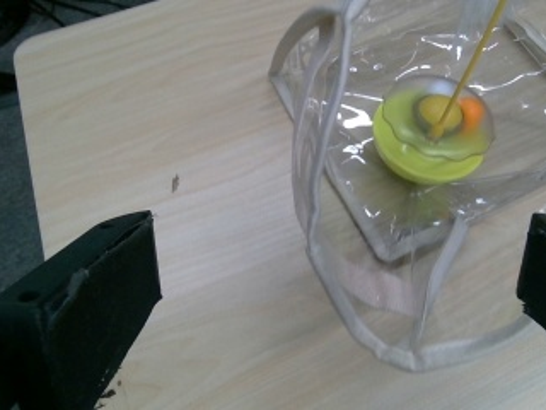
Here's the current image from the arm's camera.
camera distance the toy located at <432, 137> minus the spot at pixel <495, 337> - 102 mm.
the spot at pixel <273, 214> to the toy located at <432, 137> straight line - 133 mm.
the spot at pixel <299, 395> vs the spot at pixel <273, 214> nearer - The spot at pixel <299, 395>.
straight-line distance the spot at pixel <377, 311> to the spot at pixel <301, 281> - 60 mm.
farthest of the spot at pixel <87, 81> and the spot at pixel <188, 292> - The spot at pixel <87, 81>.
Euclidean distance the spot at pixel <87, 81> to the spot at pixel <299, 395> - 336 mm.
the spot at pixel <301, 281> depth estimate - 277 mm.
